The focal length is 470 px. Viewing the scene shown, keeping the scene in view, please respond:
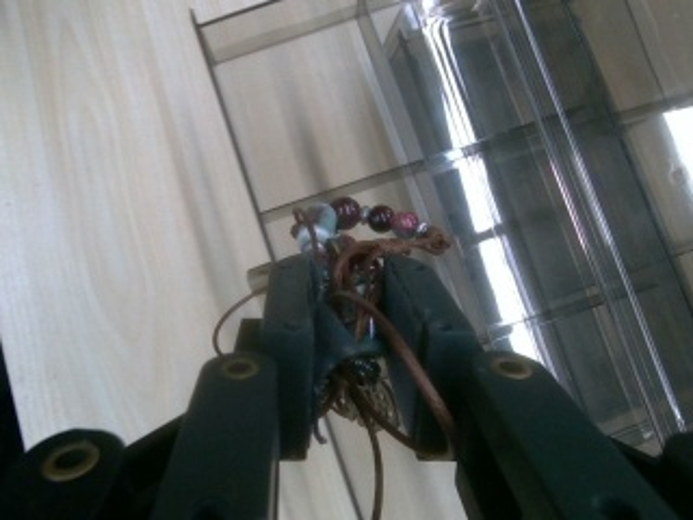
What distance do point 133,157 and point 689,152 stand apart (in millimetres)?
322

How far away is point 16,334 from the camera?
219mm

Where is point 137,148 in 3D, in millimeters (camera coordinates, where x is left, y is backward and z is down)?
(111, -241, -60)

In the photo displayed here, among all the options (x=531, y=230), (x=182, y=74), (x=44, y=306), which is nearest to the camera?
(x=44, y=306)

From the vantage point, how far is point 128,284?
0.761 feet

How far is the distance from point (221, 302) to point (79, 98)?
134 mm

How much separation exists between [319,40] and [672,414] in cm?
28.8

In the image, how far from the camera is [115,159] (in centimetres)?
23.8

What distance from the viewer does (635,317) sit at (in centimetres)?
28.0

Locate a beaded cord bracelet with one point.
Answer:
(364, 232)

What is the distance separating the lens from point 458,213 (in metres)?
0.268

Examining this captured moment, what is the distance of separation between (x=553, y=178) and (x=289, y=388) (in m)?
0.249

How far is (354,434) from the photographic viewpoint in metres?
0.245

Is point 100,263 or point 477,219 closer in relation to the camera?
point 100,263

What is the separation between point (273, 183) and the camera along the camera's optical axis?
0.253 metres

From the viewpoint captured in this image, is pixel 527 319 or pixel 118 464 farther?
pixel 527 319

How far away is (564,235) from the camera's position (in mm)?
277

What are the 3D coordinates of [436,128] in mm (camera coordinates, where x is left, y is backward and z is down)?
(-50, -272, -74)
